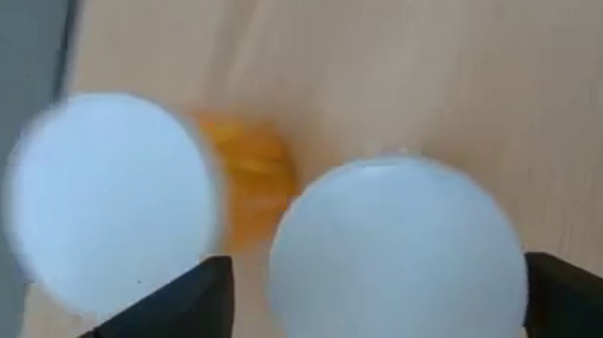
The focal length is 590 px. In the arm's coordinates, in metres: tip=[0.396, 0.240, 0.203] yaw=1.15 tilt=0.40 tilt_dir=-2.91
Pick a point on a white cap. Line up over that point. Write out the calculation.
White cap: at (395, 267)
Spot straight below the gripper: (376, 284)
Gap right in the picture ~ 0.005 m
Gap up in the picture ~ 0.006 m
Picture right, in the arm's axes = (cos(yaw), sin(yaw)) = (cos(1.15), sin(1.15)) = (0.408, 0.913)
Picture up, in the arm's axes = (-sin(yaw), cos(yaw)) = (-0.913, 0.408)
Move = gap right * picture right + gap up * picture up = 0.005 * (0.408, 0.913) + 0.006 * (-0.913, 0.408) = (-0.003, 0.007) m
New position = tip + move = (0.396, 0.240) + (-0.003, 0.007) = (0.393, 0.247) m
Length of the move = sqrt((-0.003)**2 + 0.007**2) = 0.008 m
Lined up before moving (within 0.02 m)? 0.008 < 0.02, so yes
